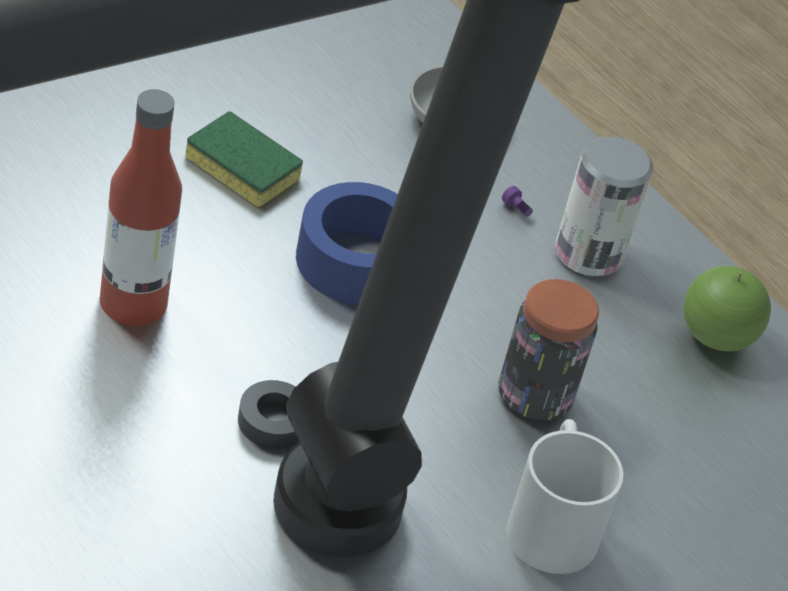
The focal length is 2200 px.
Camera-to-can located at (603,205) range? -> ~1.98 metres
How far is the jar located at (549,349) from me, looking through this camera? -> ~1.84 metres
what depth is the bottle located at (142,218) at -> ~1.82 metres
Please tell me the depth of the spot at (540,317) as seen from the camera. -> ~1.83 metres
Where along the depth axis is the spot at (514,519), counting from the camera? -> ~1.79 metres
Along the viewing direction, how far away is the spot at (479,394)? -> ~1.92 metres
